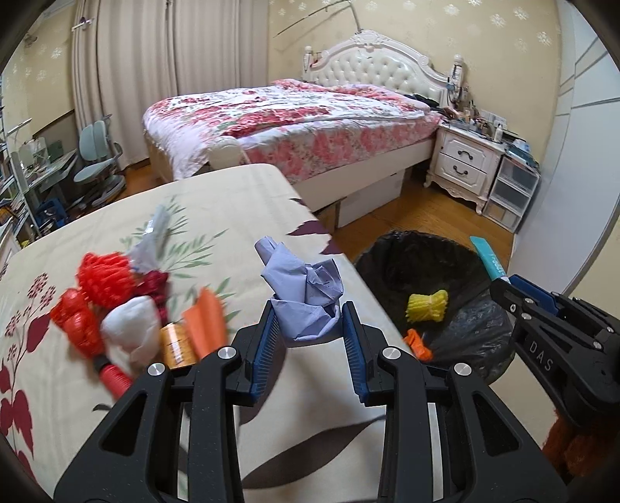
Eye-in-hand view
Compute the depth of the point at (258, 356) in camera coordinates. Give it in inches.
2.9 in.
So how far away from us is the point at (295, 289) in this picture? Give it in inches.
4.4 in.
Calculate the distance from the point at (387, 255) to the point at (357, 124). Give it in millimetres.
745 mm.
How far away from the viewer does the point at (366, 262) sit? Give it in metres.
0.336 m.
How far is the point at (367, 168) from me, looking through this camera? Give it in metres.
1.092 m.
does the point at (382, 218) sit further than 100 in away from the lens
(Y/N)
N.
